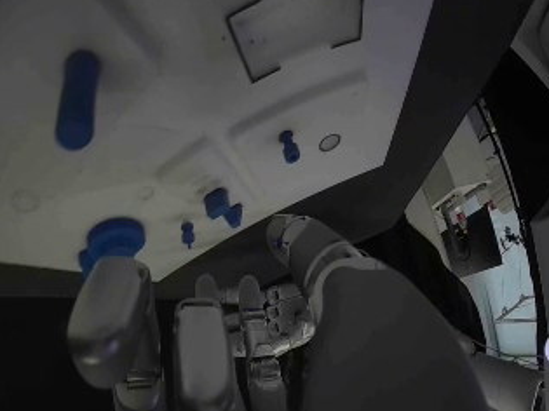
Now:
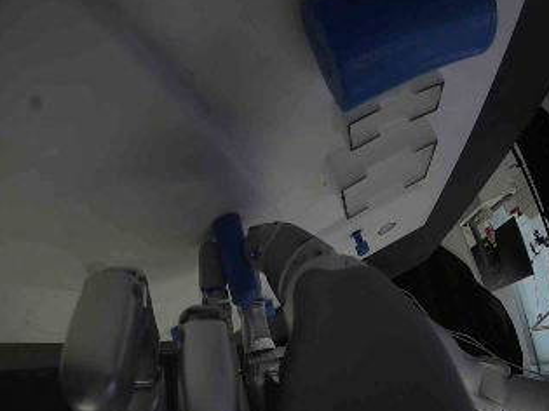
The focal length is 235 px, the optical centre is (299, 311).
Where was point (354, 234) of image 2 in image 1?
[283, 135]
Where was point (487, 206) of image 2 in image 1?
[460, 192]
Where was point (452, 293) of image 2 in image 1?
[418, 272]
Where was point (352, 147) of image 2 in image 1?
out of view
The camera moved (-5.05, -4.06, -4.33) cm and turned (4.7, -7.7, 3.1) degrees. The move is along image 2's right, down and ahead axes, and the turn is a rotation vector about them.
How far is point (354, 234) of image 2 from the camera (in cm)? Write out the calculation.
In image 1: (283, 135)
Lens distortion: too large to triangulate
Depth by eye ≈ 22.9 cm
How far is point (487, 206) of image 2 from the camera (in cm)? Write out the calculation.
In image 1: (460, 192)
Lens distortion: too large to triangulate
Depth by eye ≈ 130.7 cm
